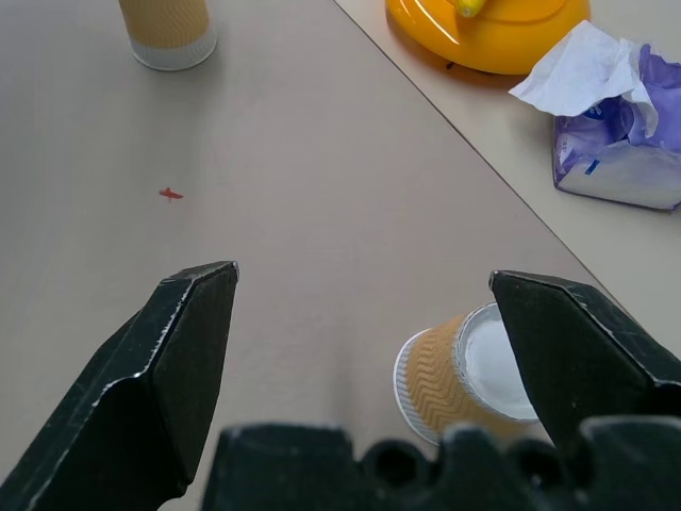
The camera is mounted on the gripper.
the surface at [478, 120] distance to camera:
35.1 cm
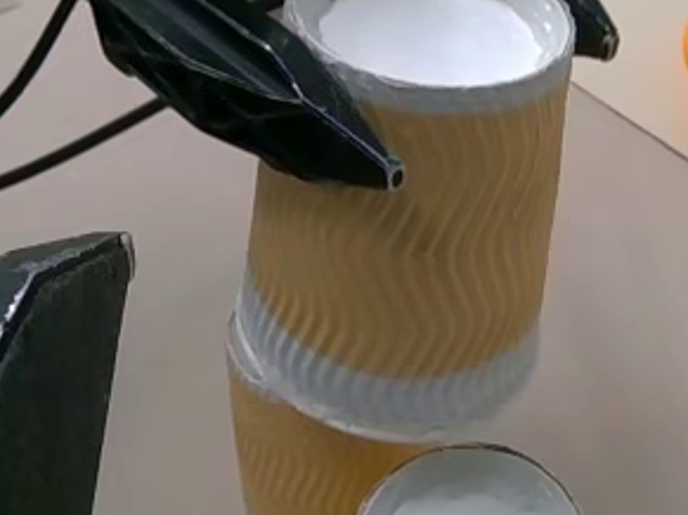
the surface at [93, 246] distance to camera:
9.3 cm
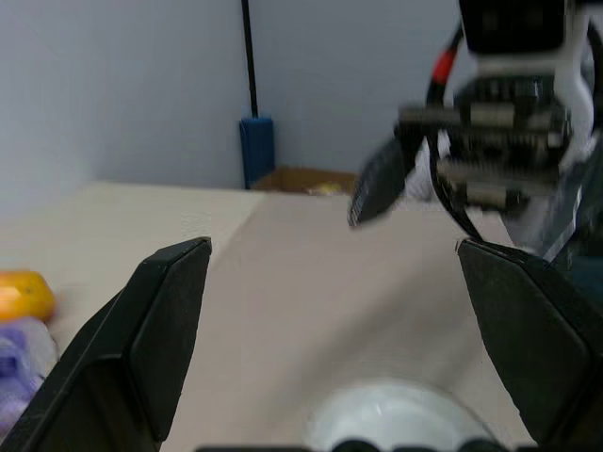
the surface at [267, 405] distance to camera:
28.8 cm
